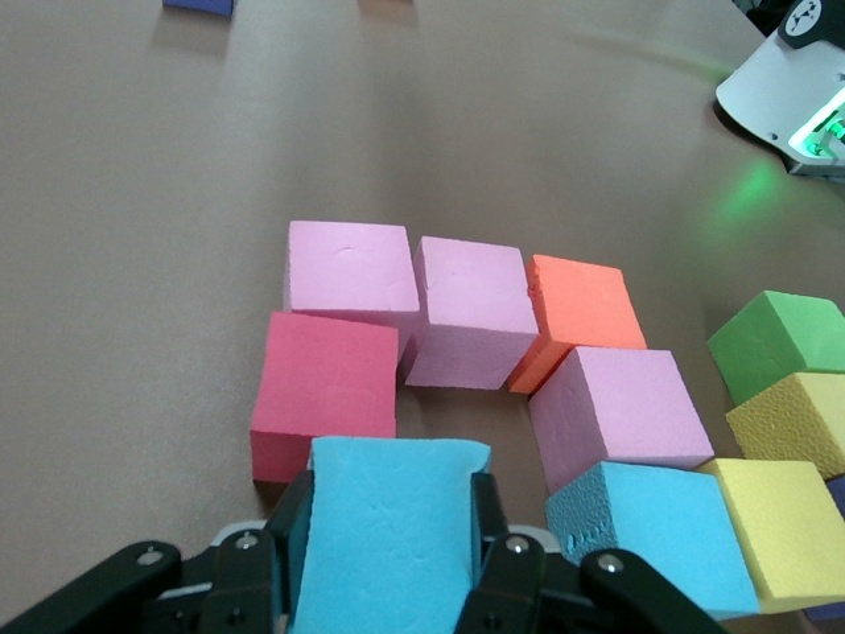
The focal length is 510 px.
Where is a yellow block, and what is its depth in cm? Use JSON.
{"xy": [784, 514], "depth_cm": 23.4}
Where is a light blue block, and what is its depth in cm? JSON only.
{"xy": [662, 514], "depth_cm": 22.2}
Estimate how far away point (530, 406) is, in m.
0.309
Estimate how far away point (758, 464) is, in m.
0.247
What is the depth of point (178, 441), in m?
0.247
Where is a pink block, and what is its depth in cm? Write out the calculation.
Location: (330, 369)
Edge pixels: (258, 396), (394, 398)
Apparent size = sqrt((394 - 258)^2 + (398 - 396)^2) = 136 px
True size: about 5.6 cm
Distance = focal length * true size / apparent size = 510 * 5.6 / 136 = 21.0 cm
